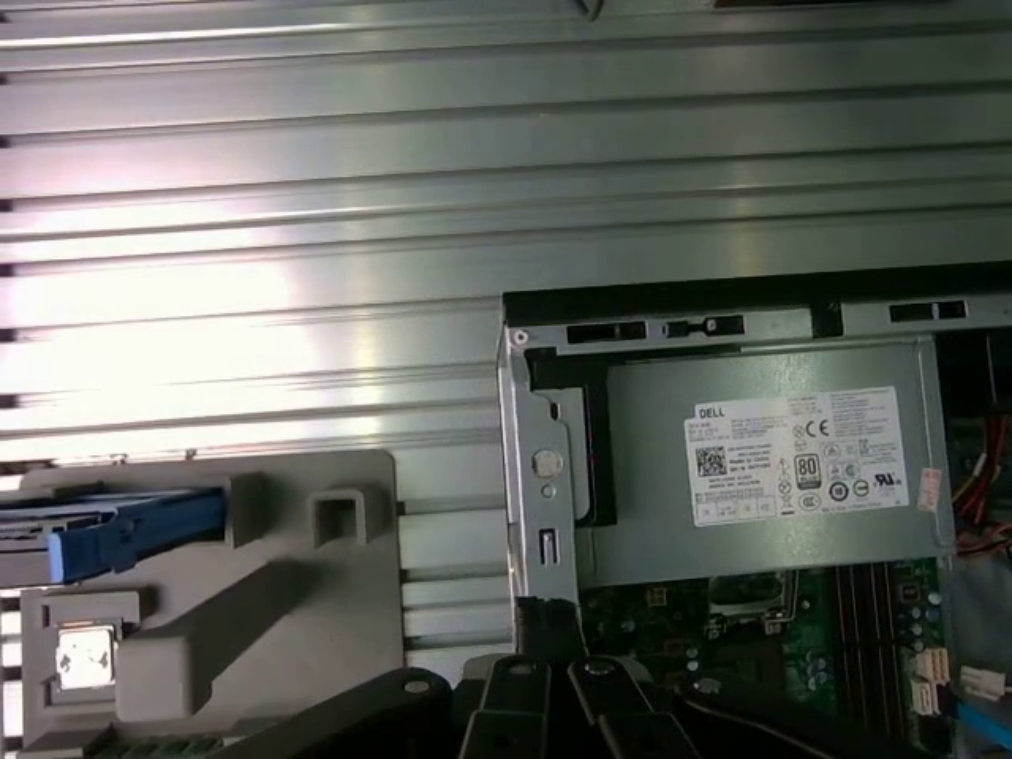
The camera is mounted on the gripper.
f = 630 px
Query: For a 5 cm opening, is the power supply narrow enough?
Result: No
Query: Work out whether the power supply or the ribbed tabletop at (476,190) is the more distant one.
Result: The ribbed tabletop
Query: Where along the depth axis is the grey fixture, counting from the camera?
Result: 36.1 cm
